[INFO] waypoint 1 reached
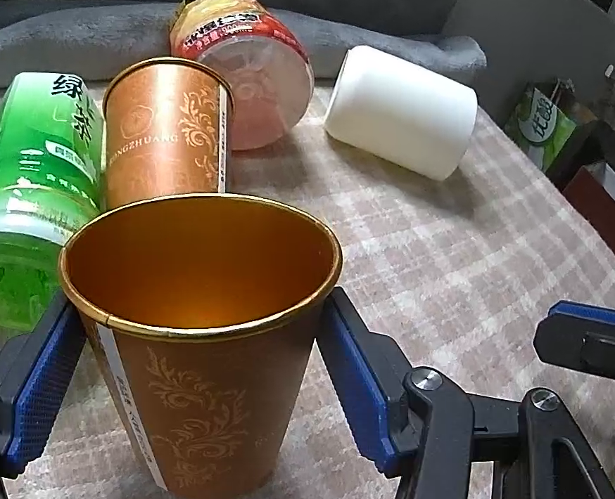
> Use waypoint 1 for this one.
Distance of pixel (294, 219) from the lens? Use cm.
13 centimeters.
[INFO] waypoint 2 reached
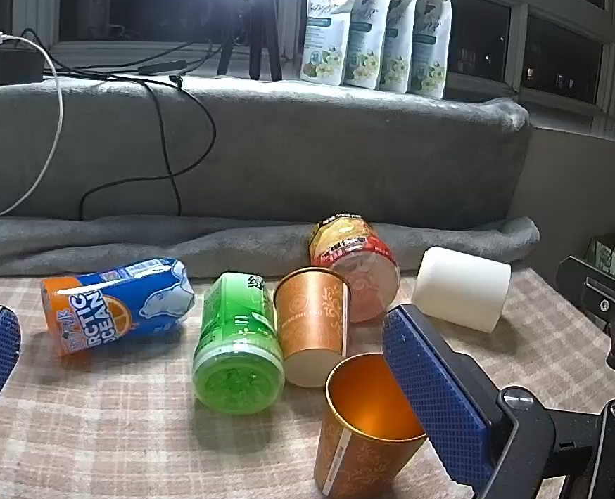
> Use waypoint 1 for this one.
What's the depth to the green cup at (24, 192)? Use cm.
12 centimeters.
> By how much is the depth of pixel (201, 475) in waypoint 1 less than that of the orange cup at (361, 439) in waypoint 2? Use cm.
9 centimeters.
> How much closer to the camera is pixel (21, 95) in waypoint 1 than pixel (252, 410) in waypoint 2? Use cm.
15 centimeters.
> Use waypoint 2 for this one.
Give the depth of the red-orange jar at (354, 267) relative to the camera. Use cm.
40 centimeters.
